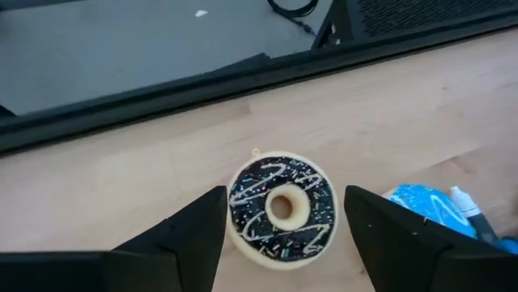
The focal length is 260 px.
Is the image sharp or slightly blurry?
Slightly blurry

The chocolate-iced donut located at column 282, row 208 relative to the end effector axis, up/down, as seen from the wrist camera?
Roughly 48 mm down.

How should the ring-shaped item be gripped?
Gently, by its outer edges

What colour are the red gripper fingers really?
Black

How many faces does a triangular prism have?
A triangular prism has five faces.

